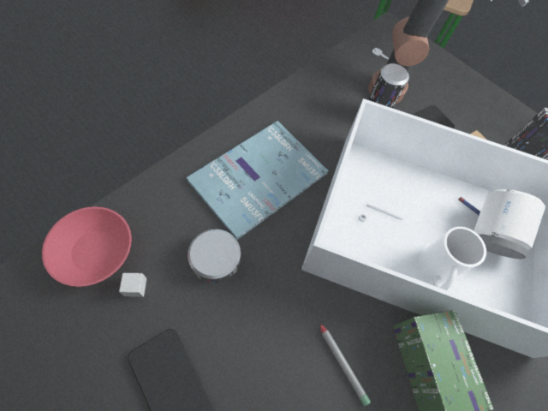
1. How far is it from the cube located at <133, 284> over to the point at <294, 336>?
26.5cm
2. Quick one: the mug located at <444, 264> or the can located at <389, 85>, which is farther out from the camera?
the can
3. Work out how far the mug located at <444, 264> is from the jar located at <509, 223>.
13.2cm
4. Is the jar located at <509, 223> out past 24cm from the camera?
yes
